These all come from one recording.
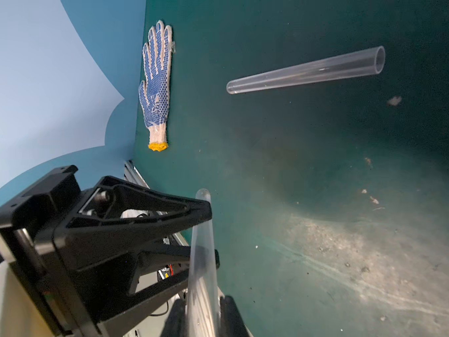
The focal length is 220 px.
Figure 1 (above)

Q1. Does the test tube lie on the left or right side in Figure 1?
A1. right

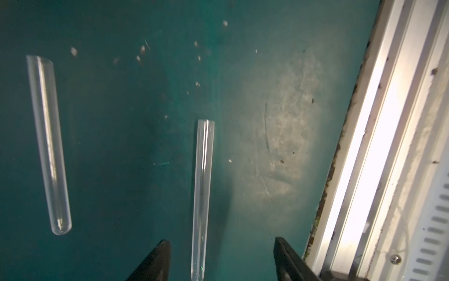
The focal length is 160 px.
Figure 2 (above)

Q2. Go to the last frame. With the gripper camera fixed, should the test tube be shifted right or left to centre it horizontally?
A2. right

